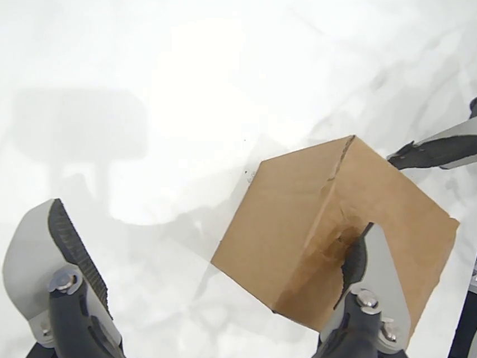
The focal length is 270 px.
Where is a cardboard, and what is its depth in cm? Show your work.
Position in the image: (309, 203)
Edge pixels: (298, 322), (382, 158)
Apparent span = √((382 - 298)² + (322 - 158)²) = 184 px
Physical span ≈ 8.2 cm
Distance = focal length · physical span / apparent span = 270 · 8.2 / 184 = 12.0 cm
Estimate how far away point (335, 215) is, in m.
0.114
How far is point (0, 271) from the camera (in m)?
0.143
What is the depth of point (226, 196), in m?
0.182
